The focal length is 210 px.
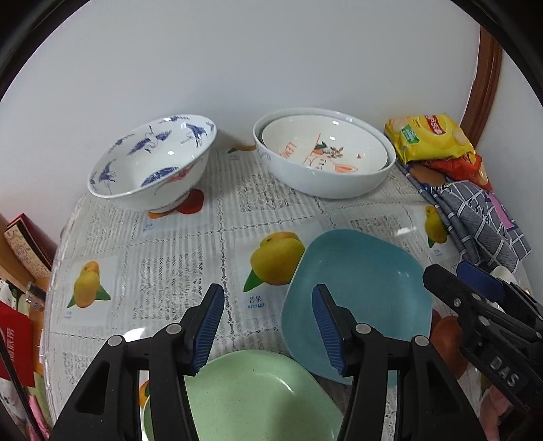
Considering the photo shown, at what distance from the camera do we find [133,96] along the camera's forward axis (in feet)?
0.713

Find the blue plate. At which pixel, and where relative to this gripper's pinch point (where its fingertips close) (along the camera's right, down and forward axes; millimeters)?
(360,299), offset (89, 26, 50)

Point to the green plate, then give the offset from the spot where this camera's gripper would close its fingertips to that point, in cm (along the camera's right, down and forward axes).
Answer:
[244, 400], offset (-1.8, 9.2, -0.8)

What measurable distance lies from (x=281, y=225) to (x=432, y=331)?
200 millimetres

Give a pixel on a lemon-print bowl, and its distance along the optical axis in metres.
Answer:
(322, 149), 0.311 metres

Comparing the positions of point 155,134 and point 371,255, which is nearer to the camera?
point 371,255

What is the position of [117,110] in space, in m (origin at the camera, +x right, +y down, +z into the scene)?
(-0.242, -0.203, 0.223)

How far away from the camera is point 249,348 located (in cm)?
16.1

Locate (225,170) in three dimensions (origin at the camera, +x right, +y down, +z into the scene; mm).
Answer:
(-66, -100, 302)

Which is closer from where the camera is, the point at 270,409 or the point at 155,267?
the point at 270,409

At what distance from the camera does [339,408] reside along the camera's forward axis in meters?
0.125

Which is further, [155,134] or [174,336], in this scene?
[155,134]

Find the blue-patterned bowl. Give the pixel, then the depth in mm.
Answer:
[153, 159], 276 mm

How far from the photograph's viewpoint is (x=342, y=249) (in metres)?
0.199

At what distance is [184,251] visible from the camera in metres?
0.216

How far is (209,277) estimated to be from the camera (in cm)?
19.7

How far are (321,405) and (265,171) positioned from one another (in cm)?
29.0

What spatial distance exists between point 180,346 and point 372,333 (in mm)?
77

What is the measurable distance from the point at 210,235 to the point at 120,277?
12.0 cm

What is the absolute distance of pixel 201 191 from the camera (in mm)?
274

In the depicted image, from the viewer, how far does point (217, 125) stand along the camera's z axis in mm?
301

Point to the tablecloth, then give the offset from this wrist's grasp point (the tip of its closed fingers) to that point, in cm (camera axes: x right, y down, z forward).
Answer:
(170, 258), offset (-10.8, -1.0, 8.0)

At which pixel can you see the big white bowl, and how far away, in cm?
(322, 176), 19.8 cm
